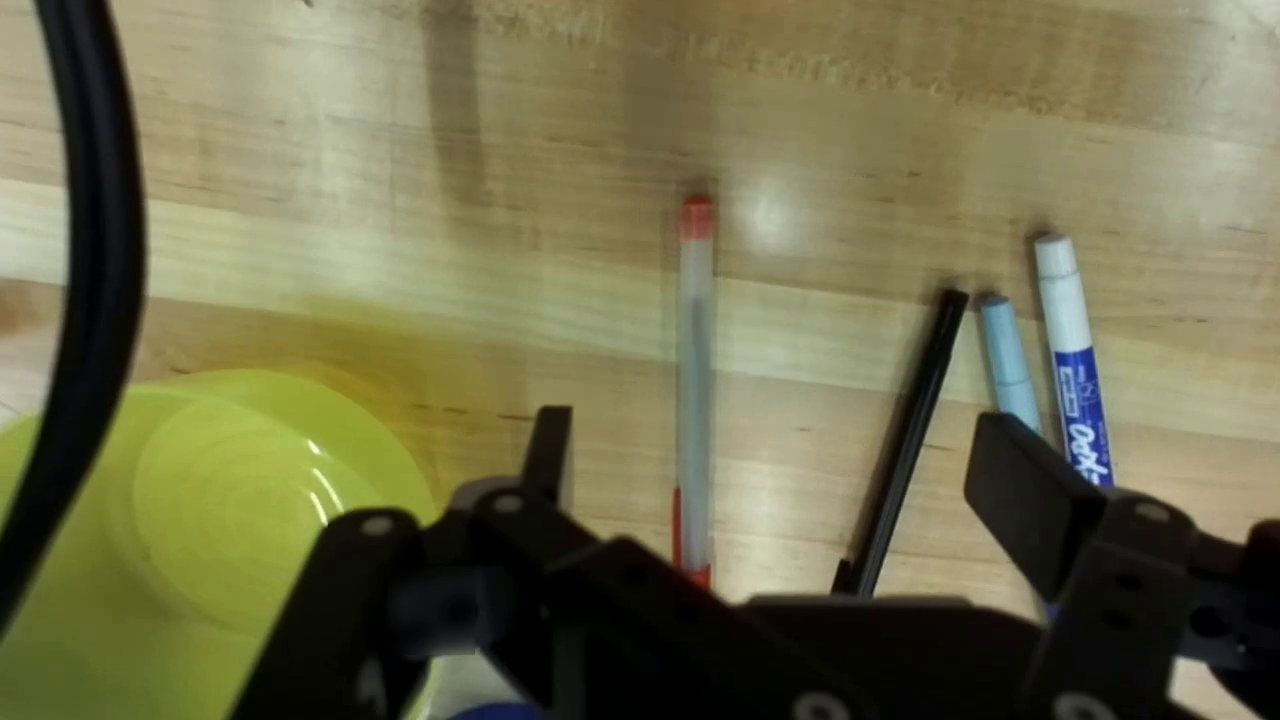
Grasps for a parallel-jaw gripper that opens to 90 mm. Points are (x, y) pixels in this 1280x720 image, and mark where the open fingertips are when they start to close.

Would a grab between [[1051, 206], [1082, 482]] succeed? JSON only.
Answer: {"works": true}

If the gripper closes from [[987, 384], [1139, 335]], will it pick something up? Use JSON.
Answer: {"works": false, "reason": "blocked"}

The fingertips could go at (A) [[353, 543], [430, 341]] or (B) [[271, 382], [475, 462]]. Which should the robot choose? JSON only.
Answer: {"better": "A", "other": "finger_hits_object"}

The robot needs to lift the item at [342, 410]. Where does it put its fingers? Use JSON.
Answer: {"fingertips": [[168, 329], [459, 484]]}

